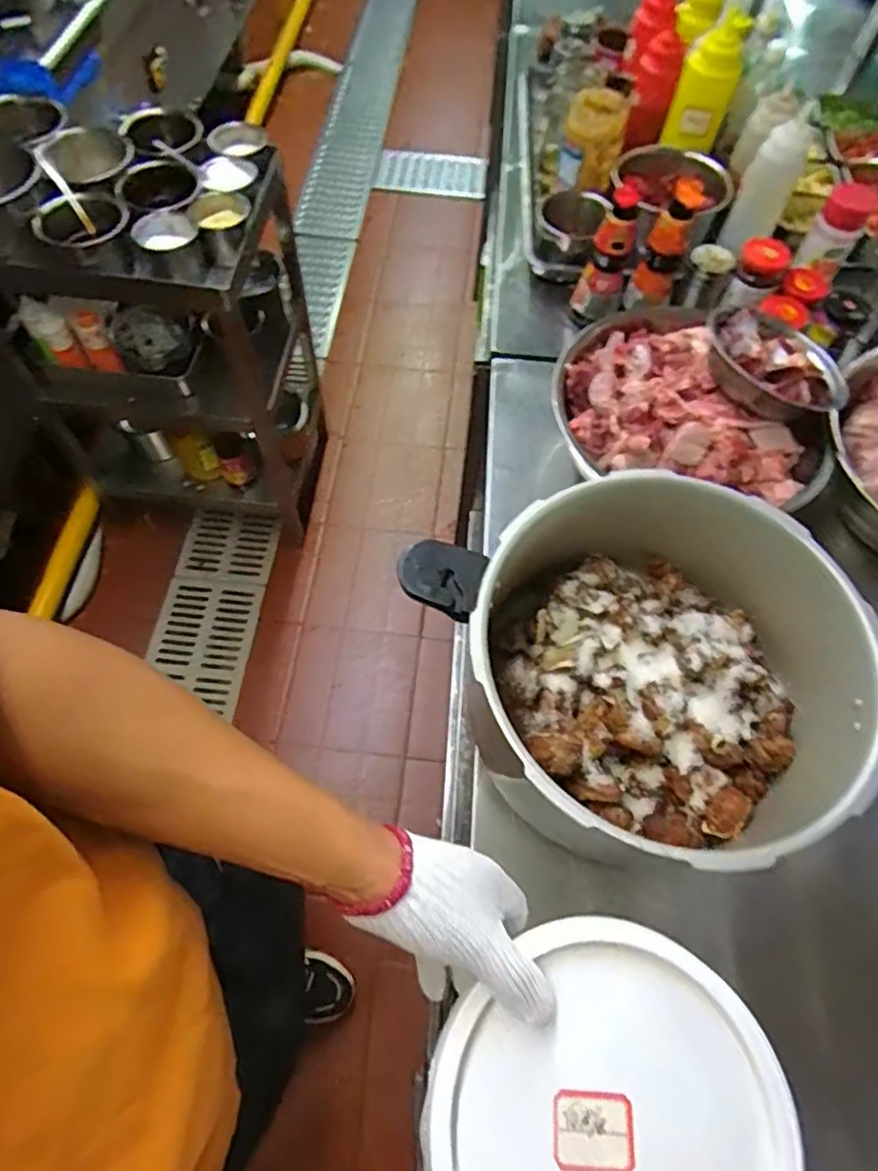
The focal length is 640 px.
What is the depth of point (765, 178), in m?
0.89
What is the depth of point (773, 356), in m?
0.75
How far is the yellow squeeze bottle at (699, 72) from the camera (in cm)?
98.1
